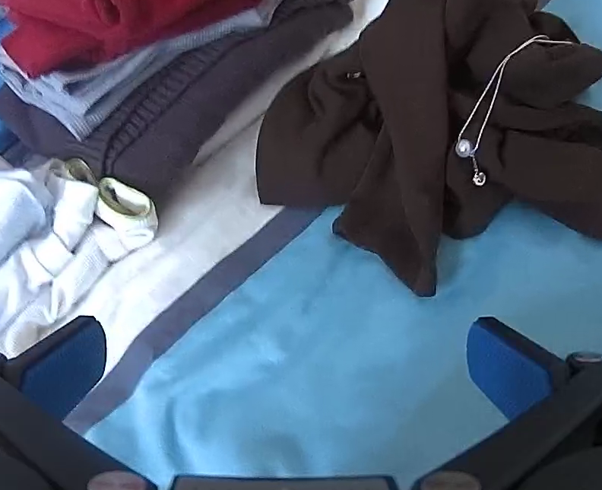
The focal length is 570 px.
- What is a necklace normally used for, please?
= Wearing around the neck as jewellery.
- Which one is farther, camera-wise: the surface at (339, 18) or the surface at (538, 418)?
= surface at (339, 18)
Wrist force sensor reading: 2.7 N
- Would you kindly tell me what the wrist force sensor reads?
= 2.7 N
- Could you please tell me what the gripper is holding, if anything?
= Nothing, it's empty.
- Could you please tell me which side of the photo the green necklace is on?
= The right, but it's silver-coloured, not green.
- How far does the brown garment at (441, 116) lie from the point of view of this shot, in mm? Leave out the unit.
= 372
